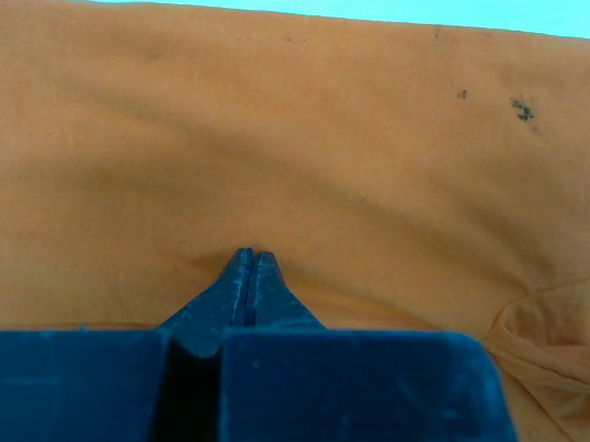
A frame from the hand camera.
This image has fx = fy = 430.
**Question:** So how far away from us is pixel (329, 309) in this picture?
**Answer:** The depth is 16.3 cm.

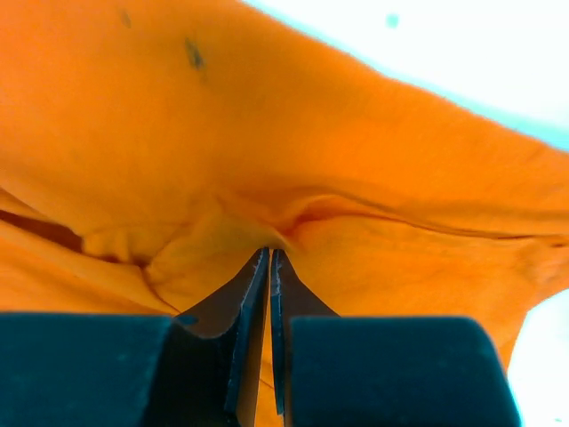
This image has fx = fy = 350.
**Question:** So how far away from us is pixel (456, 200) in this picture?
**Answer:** The depth is 16.0 cm.

